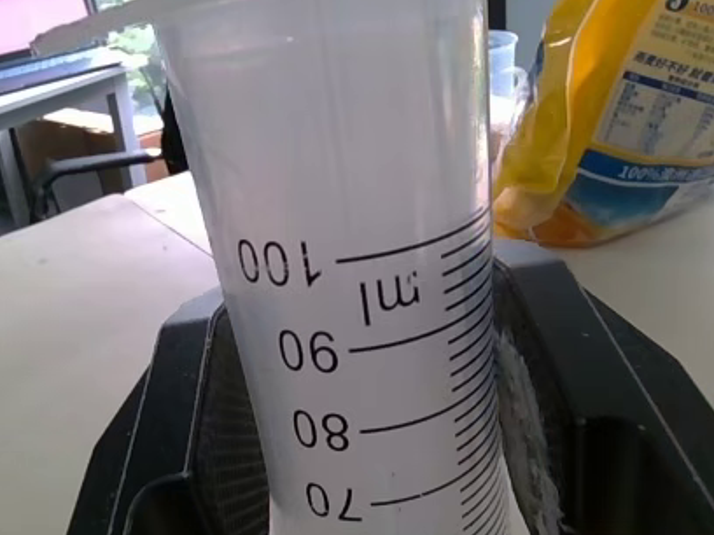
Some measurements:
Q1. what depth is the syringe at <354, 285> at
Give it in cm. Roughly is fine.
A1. roughly 7 centimeters

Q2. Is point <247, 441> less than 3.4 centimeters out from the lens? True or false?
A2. false

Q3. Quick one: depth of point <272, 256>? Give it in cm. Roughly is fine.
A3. roughly 7 centimeters

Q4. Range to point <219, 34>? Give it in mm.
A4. roughly 64 millimeters

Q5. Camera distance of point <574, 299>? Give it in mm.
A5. roughly 75 millimeters

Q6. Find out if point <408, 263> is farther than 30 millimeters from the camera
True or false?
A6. true

